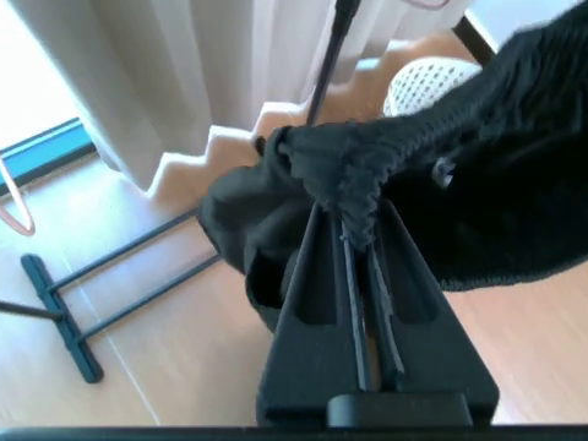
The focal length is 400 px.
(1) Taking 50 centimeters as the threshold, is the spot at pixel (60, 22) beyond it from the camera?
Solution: yes
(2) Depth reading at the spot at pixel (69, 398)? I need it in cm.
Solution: approx. 112.7 centimeters
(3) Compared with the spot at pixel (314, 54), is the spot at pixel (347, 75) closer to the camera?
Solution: no
